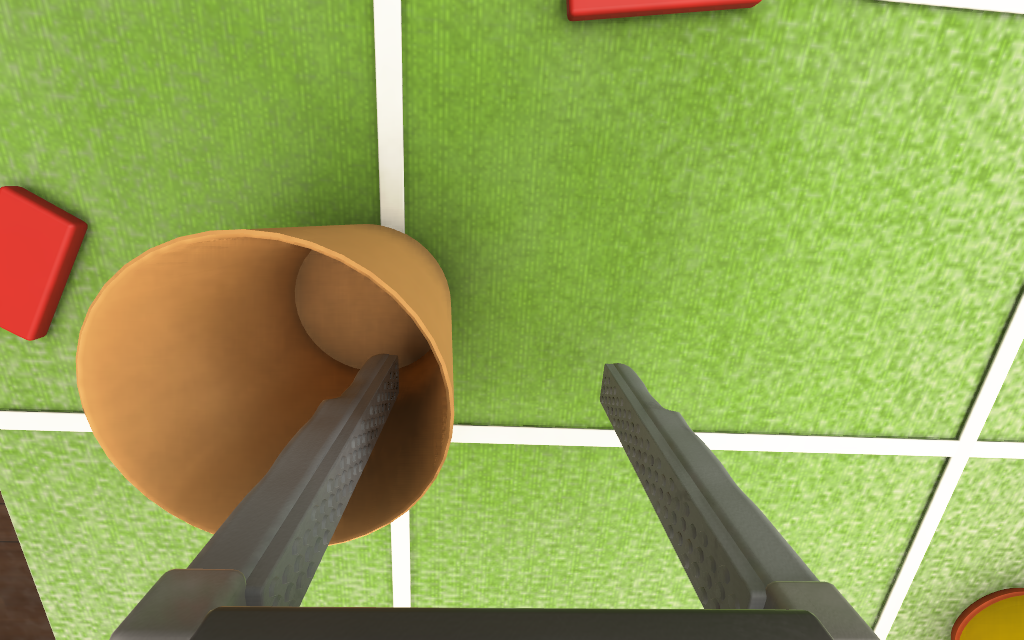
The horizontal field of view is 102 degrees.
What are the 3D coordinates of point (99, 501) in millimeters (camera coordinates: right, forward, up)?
(-212, 213, -93)

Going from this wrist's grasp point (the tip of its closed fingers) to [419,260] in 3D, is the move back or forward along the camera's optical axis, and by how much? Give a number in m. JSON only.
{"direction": "back", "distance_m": 0.022}

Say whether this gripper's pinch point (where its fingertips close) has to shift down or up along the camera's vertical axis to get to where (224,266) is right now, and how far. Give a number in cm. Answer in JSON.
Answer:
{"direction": "up", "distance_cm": 3.9}

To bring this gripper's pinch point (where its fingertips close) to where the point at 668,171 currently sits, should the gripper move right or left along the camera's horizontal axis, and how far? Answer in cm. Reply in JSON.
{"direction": "right", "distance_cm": 7.0}

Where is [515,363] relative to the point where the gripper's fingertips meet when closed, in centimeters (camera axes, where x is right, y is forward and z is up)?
(0.6, 3.3, 0.2)

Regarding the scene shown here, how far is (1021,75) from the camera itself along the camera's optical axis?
0.557 ft

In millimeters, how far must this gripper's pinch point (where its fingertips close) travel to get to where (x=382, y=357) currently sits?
47

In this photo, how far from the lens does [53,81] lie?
15.7 centimetres

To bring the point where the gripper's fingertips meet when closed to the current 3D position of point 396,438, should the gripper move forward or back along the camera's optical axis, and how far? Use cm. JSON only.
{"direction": "back", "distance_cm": 2.2}

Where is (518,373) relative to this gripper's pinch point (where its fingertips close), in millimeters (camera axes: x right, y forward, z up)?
(7, 34, -3)

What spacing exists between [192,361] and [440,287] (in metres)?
0.079

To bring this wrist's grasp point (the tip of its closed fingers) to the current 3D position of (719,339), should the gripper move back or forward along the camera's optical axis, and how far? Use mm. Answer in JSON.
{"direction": "forward", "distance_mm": 33}

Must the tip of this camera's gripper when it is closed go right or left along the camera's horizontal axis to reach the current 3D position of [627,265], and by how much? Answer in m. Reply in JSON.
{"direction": "right", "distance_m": 0.056}

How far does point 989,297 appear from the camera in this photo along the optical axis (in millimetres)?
199

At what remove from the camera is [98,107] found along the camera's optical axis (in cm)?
16.0

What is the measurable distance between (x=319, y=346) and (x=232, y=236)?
11.1cm

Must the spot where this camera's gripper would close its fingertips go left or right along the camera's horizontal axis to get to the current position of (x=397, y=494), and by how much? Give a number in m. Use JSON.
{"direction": "left", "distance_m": 0.028}

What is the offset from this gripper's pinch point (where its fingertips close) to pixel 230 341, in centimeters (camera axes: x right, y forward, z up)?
(-9.2, -2.4, 1.6)

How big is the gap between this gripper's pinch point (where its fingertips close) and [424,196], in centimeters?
8.2

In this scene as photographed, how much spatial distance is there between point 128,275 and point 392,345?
108 millimetres
